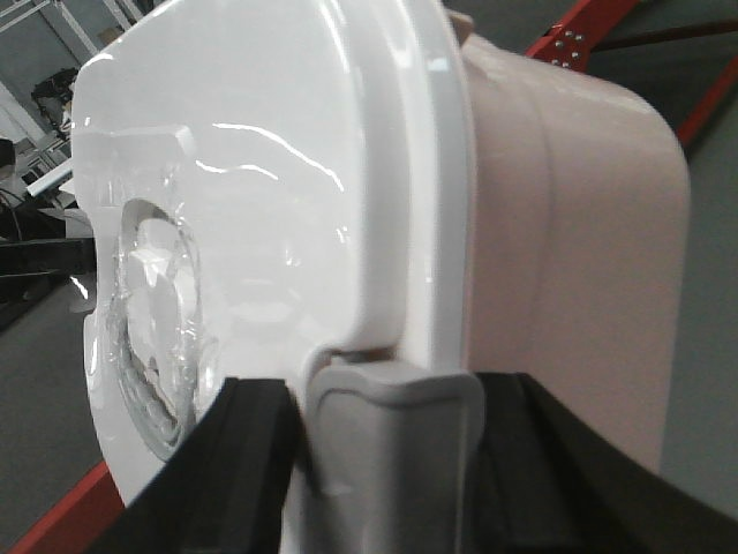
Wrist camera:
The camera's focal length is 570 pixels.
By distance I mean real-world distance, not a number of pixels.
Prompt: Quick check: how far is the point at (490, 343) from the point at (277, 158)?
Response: Looks like 2.1 in.

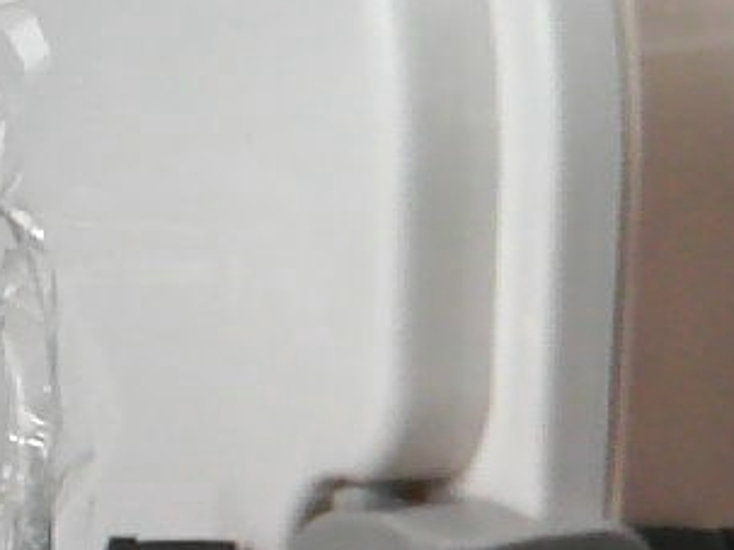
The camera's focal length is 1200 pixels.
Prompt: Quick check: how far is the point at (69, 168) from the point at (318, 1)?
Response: Looks like 1.7 in.

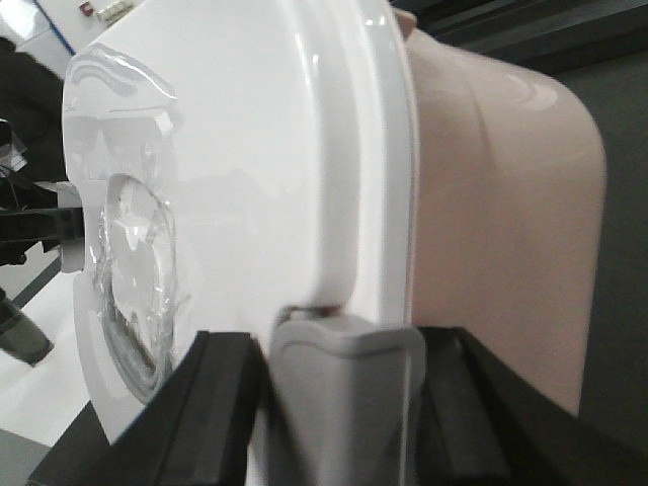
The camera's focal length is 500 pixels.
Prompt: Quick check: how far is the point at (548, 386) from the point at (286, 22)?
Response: Looks like 5.2 in.

